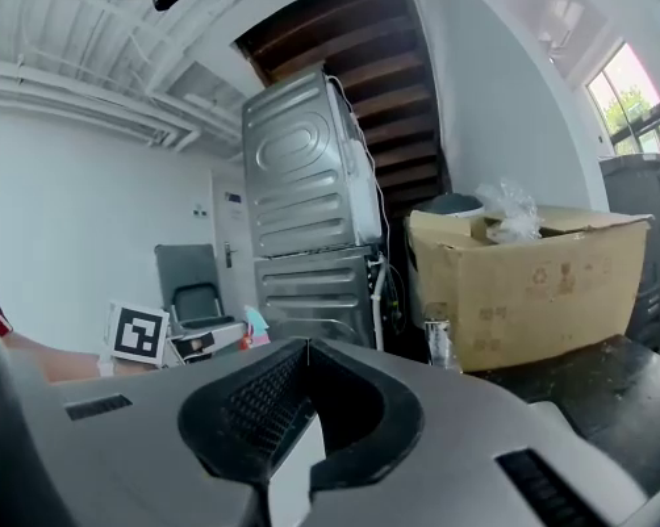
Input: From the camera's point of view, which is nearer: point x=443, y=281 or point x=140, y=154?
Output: That's point x=443, y=281.
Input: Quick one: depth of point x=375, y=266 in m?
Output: It's 0.720m away.
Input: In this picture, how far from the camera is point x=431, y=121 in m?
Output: Roughly 1.392m.
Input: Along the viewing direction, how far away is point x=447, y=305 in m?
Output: The camera is 0.371m from point x=447, y=305.
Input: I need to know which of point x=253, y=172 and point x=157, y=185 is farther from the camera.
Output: Point x=157, y=185 is the farther one.
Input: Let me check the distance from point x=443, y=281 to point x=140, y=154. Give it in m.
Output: They're about 2.521m apart.
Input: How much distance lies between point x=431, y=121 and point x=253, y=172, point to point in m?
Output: That's roughly 1.620m.
